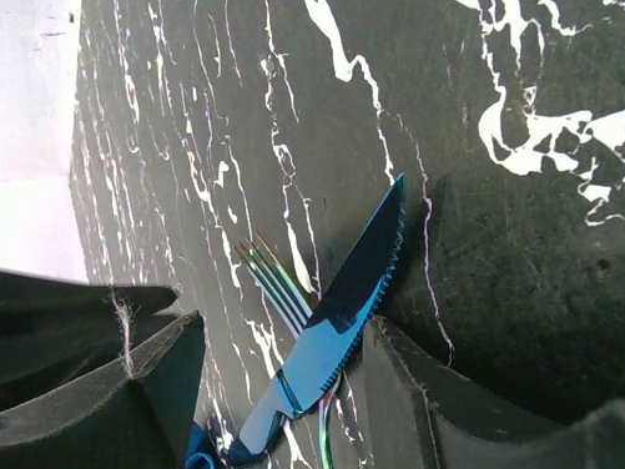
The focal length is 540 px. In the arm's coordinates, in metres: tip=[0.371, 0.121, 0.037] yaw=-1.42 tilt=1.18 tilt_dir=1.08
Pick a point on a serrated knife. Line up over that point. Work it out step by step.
Serrated knife: at (323, 348)
Spot straight below the gripper: (344, 314)
Gap right in the picture ≈ -0.013 m
Gap up in the picture ≈ -0.016 m
Picture right, in the arm's axes = (cos(yaw), sin(yaw)) = (cos(-1.42), sin(-1.42)) = (0.150, -0.989)
Picture up, in the arm's axes = (-sin(yaw), cos(yaw)) = (0.989, 0.150)
Move = gap right * picture right + gap up * picture up = -0.013 * (0.150, -0.989) + (-0.016) * (0.989, 0.150) = (-0.018, 0.010) m
Target = tip + move = (0.371, 0.121) + (-0.018, 0.010) = (0.353, 0.131) m
Distance to move = sqrt((-0.018)^2 + 0.010^2) = 0.021 m
Lined up before the move (within 0.02 m)? 0.021 >= 0.02, so no
